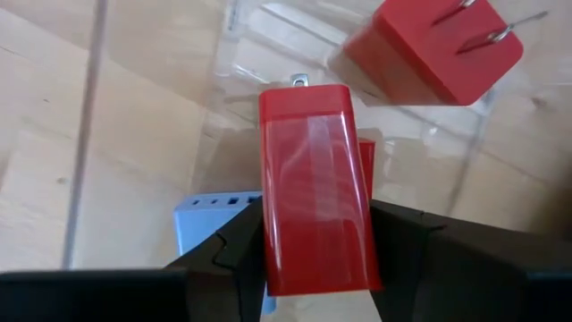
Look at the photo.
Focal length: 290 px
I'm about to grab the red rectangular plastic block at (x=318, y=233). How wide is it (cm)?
2.8

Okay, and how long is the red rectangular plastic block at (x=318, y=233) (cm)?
5.6

